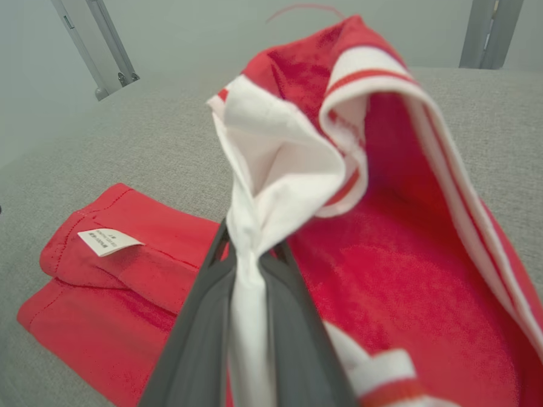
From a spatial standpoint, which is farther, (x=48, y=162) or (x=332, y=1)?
(x=332, y=1)

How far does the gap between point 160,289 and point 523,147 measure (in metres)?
0.27

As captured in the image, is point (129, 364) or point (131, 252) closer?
point (129, 364)

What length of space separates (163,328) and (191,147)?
0.18 metres

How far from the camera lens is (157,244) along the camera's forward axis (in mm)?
200

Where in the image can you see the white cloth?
(252,241)

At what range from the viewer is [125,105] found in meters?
0.43

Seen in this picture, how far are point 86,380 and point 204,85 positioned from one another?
1.228ft

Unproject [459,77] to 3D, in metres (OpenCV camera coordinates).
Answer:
(0.198, -0.134, 0.332)

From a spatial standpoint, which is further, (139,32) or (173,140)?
(139,32)

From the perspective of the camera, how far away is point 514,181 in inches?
8.13

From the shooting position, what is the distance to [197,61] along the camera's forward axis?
2.829ft

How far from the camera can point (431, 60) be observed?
24.34 inches

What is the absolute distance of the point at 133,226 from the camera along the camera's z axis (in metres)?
0.22

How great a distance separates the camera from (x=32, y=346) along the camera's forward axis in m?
0.19

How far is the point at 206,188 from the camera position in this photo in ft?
0.82

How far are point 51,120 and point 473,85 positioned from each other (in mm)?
1003

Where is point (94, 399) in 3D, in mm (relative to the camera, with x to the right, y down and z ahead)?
(-103, 115, 162)
